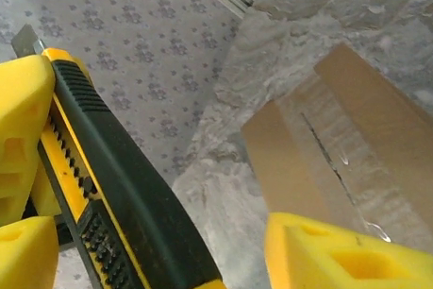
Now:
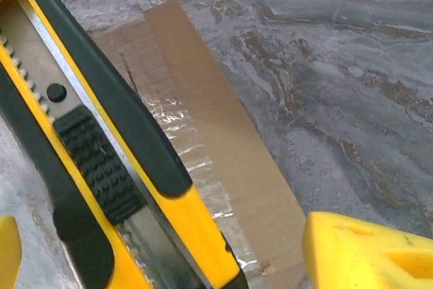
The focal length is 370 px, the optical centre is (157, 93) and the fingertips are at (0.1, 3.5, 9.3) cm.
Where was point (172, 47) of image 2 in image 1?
[348, 93]
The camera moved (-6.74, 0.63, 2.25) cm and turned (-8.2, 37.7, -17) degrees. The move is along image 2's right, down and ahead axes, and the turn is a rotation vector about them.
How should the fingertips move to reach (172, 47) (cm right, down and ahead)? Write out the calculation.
In image 1: (348, 93)
Lens distortion: small
Corrected for the turn = (348, 93) rotated by (8.2, -37.7, 17) degrees = (93, 57)
Disparity in x = 93 − 172 = -79 px
Pixels from centre = 93 − 157 = -64 px
Depth = (focal length × move right − pixels from centre × move ahead) / disparity = (370 × (-6.74) − (-64) × 2.25) / (-79) = (-2493.8 − (-144)) / (-79) = -2349.8 / (-79) = 29.7 cm
Right of the camera = (x − centre x) × depth / focal length = (172 − 157) × 29.7 / 370 = 1.2 cm
Down from the camera = (y − centre y) × depth / focal length = (47 − 93) × 29.7 / 370 = -3.7 cm
From the fingertips = (right, down, depth) − fingertips = (1.2, -3.7, 29.7) − (0.1, 3.5, 9.3) = (1.1, -7.2, 20.4) cm
Is that point where the fingertips would close? no
